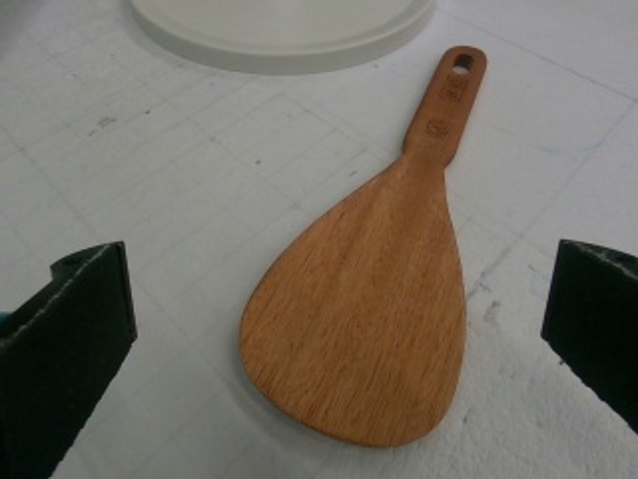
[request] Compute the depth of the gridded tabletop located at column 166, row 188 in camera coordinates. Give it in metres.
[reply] approx. 0.192 metres
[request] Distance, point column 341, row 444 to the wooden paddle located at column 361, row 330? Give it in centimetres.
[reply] approx. 3.7 centimetres
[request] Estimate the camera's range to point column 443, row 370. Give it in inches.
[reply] approx. 5.7 inches
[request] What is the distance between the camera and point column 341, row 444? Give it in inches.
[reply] approx. 5.4 inches
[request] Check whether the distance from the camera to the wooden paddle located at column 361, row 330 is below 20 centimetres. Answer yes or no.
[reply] yes
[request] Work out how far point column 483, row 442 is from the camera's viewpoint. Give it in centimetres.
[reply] approx. 14.1 centimetres
